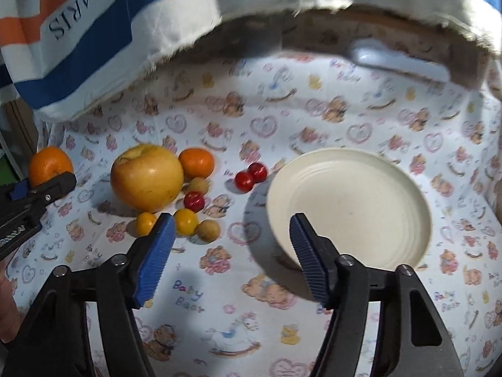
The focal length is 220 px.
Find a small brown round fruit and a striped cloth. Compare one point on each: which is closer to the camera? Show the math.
Small brown round fruit: at (208, 231), depth ~ 20.5 cm
Striped cloth: at (87, 3), depth ~ 18.5 cm
Depths: 18.5 < 20.5
Answer: striped cloth
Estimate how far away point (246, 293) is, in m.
0.164
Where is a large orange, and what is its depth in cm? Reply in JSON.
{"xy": [50, 162], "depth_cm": 14.1}
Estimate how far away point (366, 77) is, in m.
0.205
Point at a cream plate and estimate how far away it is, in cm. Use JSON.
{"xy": [360, 201], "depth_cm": 21.8}
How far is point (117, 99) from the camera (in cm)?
31.9
